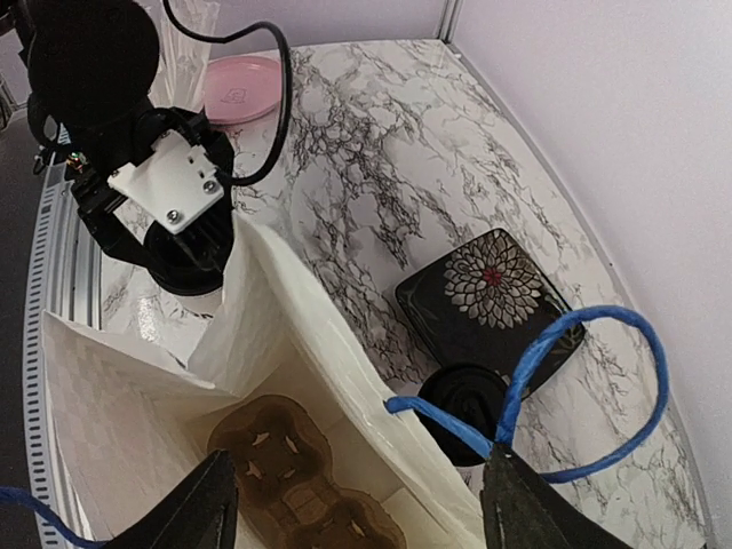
[INFO] depth at the black flowered dish at pixel (486, 302): 46.7 cm
[INFO] the point at (625, 120) observed depth: 45.7 cm
[INFO] the point at (678, 460) observed depth: 38.7 cm
[INFO] depth to the point at (262, 136): 57.7 cm
[INFO] the point at (678, 460) → the black flowered dish at pixel (486, 302) length: 38.8 cm
[INFO] nearer item, the point at (407, 125) vs the point at (547, 295): the point at (547, 295)
[INFO] 3D distance between the point at (407, 125) and the point at (509, 129): 19.9 cm
